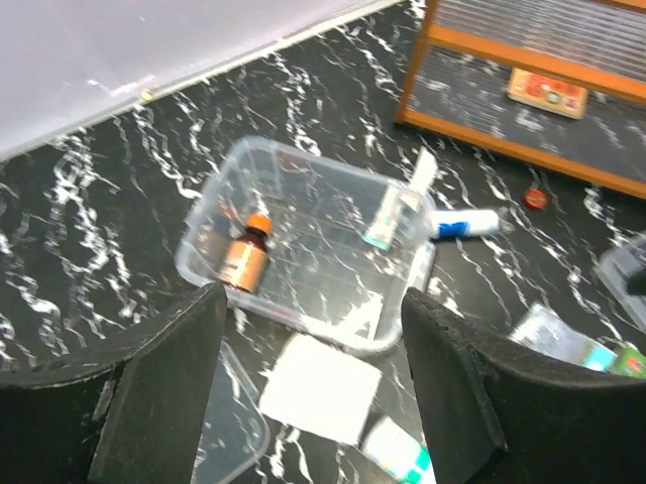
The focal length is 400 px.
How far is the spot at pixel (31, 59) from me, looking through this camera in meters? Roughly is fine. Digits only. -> 0.49
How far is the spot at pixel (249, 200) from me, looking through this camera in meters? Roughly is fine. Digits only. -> 0.50
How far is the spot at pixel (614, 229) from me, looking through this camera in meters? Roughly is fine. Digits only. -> 0.50
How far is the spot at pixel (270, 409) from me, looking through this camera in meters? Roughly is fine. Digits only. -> 0.43
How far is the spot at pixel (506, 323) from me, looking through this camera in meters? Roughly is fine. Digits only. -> 0.46
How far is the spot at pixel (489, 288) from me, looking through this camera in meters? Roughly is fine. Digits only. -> 0.48
